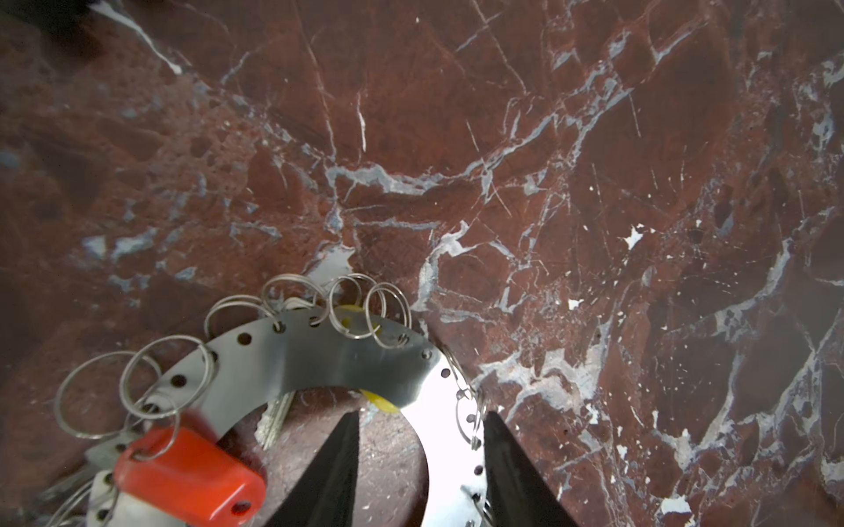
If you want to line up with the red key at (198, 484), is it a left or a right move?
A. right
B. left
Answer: B
